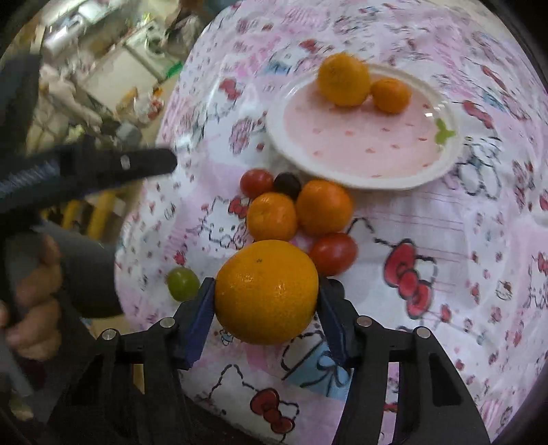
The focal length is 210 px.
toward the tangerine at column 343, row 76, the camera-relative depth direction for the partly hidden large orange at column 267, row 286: farther
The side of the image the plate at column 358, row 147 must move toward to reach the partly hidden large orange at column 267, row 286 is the left.
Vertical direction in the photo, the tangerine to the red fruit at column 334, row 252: down.
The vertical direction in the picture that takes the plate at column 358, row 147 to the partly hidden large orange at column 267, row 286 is down.
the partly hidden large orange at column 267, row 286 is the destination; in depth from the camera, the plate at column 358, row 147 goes closer
